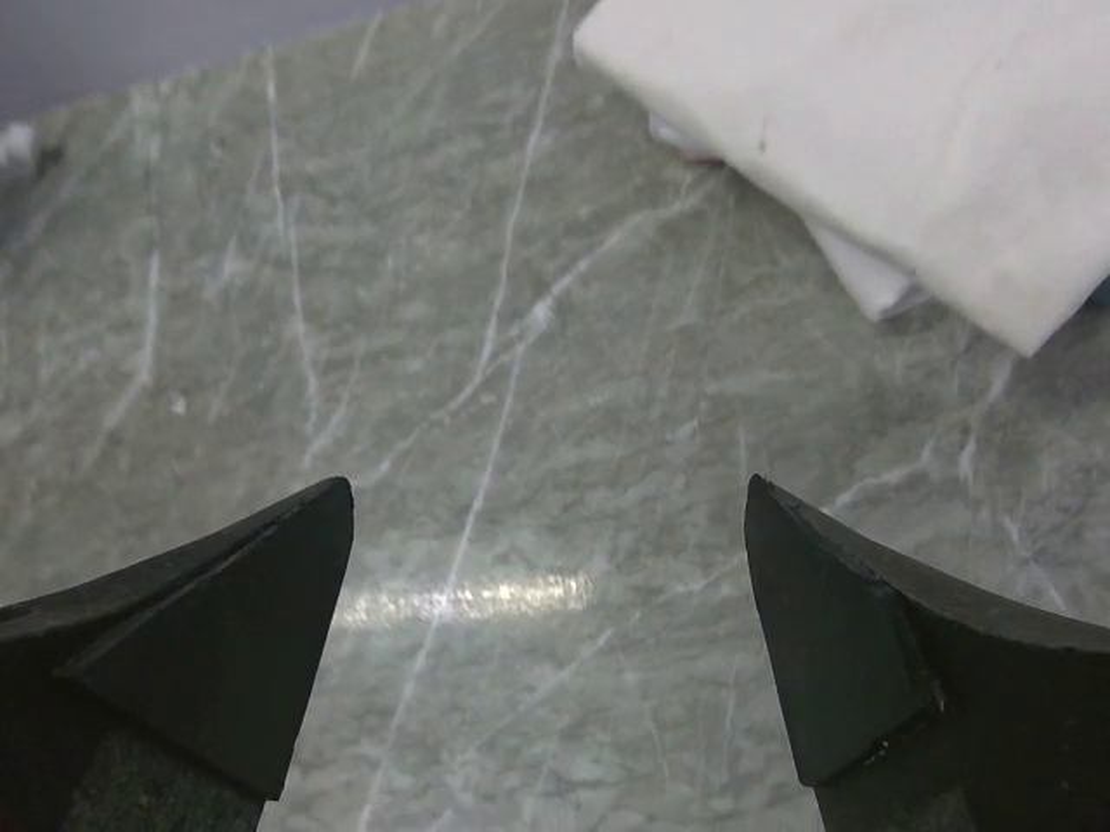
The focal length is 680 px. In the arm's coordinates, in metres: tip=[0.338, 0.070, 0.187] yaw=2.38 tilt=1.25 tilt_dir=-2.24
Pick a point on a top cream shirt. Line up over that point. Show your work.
Top cream shirt: at (902, 139)
Spot straight below the gripper: (666, 588)
Gap right in the image ≈ 0.110 m
Gap up in the image ≈ 0.150 m
Image right, in the arm's axes = (cos(yaw), sin(yaw)) = (cos(2.38), sin(2.38)) = (-0.724, 0.690)
Image up, in the arm's axes = (-sin(yaw), cos(yaw)) = (-0.690, -0.724)
Move = gap right × image right + gap up × image up = 0.110 × (-0.724, 0.690) + 0.150 × (-0.690, -0.724) = (-0.183, -0.033) m
New position = tip + move = (0.338, 0.070) + (-0.183, -0.033) = (0.155, 0.037) m
Length of the move = √((-0.183)² + (-0.033)²) = 0.186 m
Lined up to begin with (within 0.02 m)? 0.186 ≥ 0.02, so no
